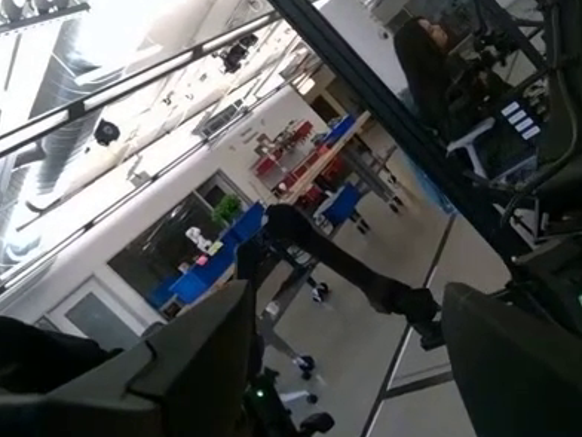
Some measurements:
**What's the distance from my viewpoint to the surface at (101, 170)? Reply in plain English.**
The distance between the lens and the surface at (101, 170) is 196.3 in.

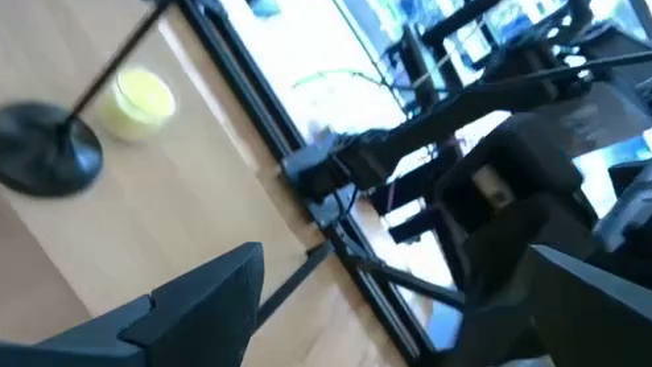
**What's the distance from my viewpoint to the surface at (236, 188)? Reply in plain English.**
The distance between the lens and the surface at (236, 188) is 16.1 in.

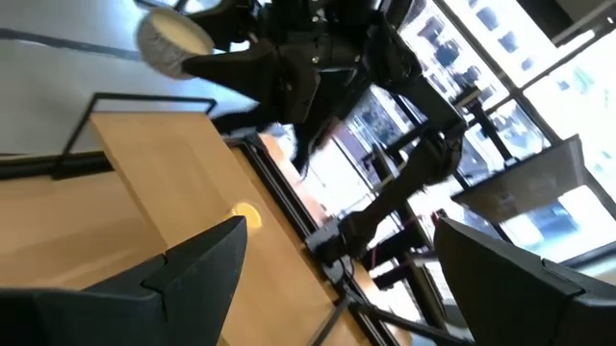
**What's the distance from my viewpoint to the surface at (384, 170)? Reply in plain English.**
The distance between the lens and the surface at (384, 170) is 47.4 in.

